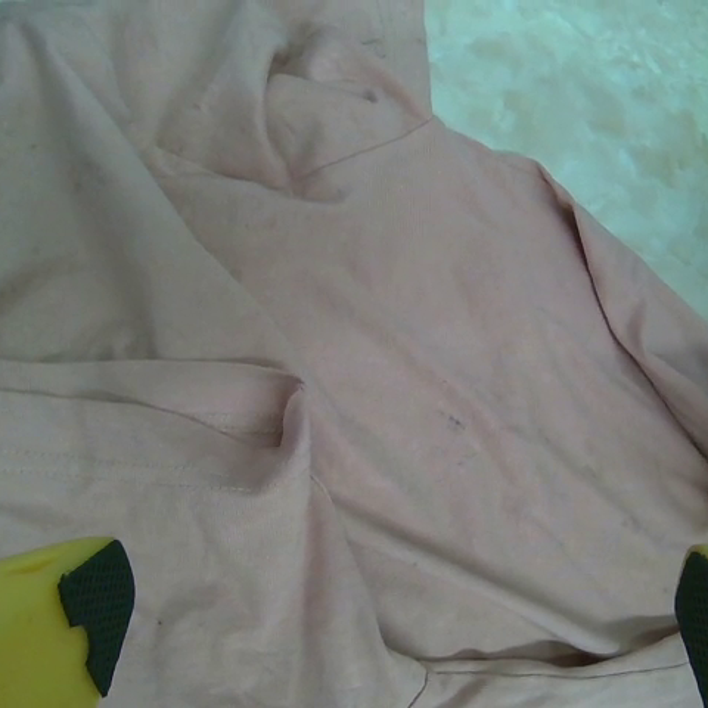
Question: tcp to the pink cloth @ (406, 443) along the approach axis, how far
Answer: About 134 mm.

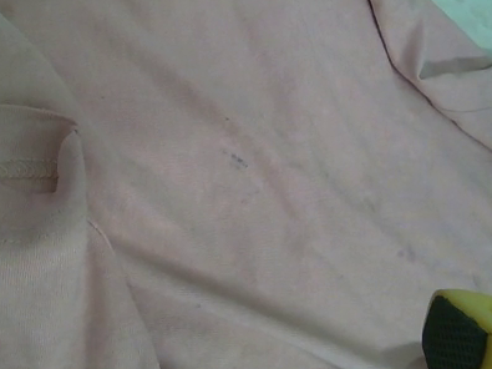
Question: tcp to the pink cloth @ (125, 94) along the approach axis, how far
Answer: About 117 mm.

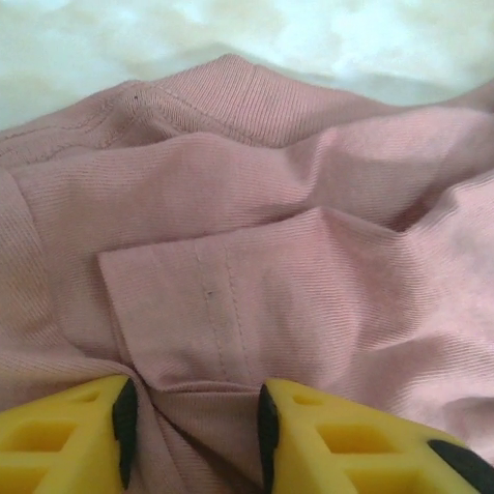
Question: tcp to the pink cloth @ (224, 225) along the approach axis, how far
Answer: About 24 mm.

